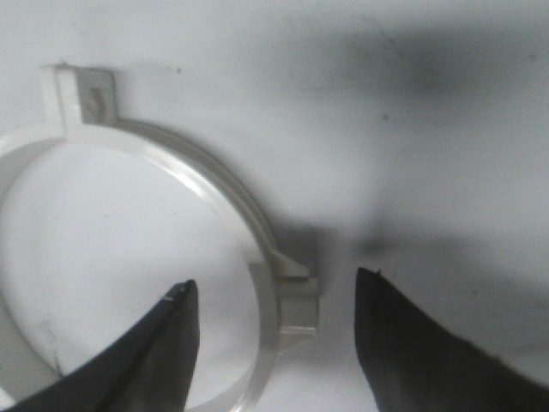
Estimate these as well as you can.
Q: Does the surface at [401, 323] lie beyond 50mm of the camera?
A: yes
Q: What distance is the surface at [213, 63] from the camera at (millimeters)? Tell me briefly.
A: The camera is 135mm from the surface at [213, 63].
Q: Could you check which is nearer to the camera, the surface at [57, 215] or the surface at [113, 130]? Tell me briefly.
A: the surface at [113, 130]
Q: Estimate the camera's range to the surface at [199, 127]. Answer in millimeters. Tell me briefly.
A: Around 141mm.
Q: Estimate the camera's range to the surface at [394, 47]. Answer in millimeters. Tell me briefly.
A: The camera is 126mm from the surface at [394, 47].
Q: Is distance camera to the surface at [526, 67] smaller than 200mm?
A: yes
